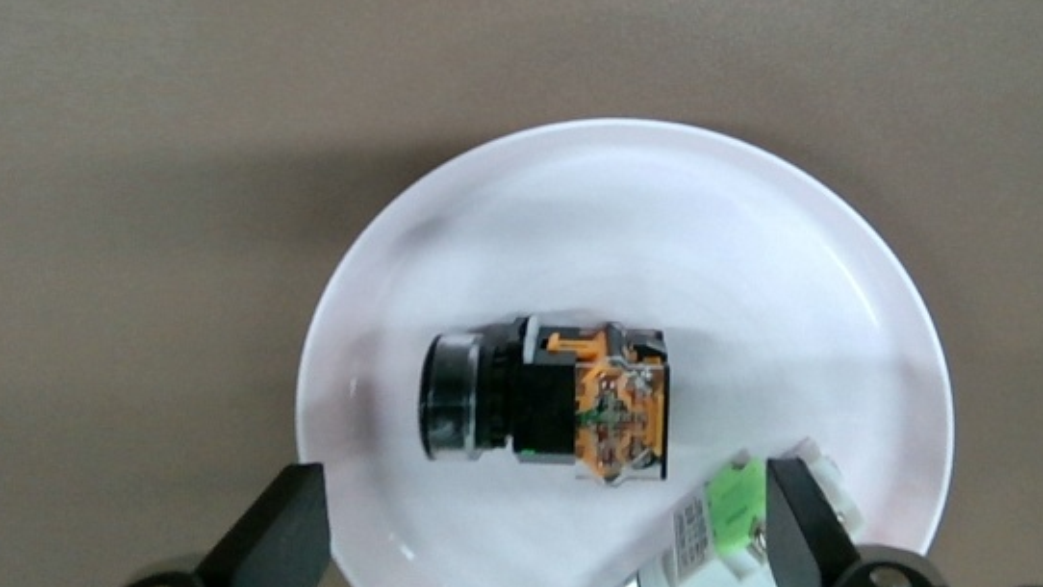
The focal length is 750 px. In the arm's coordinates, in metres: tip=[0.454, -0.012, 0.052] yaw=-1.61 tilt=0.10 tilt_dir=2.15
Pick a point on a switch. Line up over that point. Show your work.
Switch: pixel (549, 403)
Spot straight below the gripper: (561, 411)
Offset right in the image ≈ -0.003 m
Offset up in the image ≈ 0.003 m
Image right, in the arm's axes = (cos(yaw), sin(yaw)) = (cos(-1.61), sin(-1.61)) = (-0.039, -0.999)
Image up, in the arm's axes = (-sin(yaw), cos(yaw)) = (0.999, -0.039)
Move = offset right * image right + offset up * image up = -0.003 * (-0.039, -0.999) + 0.003 * (0.999, -0.039) = (0.003, 0.003) m
Target = tip + move = (0.454, -0.012) + (0.003, 0.003) = (0.457, -0.009) m
Distance to move = sqrt(0.003^2 + 0.003^2) = 0.004 m
Lined up before moving (within 0.02 m)? 0.004 < 0.02, so yes
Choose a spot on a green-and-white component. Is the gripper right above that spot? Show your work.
Green-and-white component: pixel (711, 572)
Spot straight below the gripper: (561, 411)
Offset right in the image ≈ 0.040 m
Offset up in the image ≈ -0.042 m
Image right, in the arm's axes = (cos(yaw), sin(yaw)) = (cos(-1.61), sin(-1.61)) = (-0.039, -0.999)
Image up, in the arm's axes = (-sin(yaw), cos(yaw)) = (0.999, -0.039)
Move = offset right * image right + offset up * image up = 0.040 * (-0.039, -0.999) + (-0.042) * (0.999, -0.039) = (-0.044, -0.038) m
Target = tip + move = (0.454, -0.012) + (-0.044, -0.038) = (0.410, -0.050) m
Distance to move = sqrt((-0.044)^2 + (-0.038)^2) = 0.058 m
Lined up (within 0.02 m)? 0.058 >= 0.02, so no
